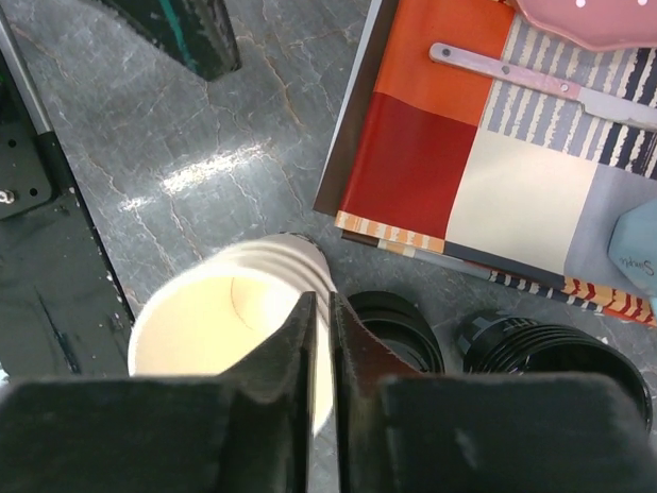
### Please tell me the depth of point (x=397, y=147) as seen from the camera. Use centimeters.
about 31.6 centimeters

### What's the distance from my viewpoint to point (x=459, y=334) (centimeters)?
about 31.3 centimeters

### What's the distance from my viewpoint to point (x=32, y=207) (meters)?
about 0.326 meters

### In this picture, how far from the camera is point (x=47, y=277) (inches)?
about 13.2 inches

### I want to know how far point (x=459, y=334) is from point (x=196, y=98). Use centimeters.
about 27.2 centimeters

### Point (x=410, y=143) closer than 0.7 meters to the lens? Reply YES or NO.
YES

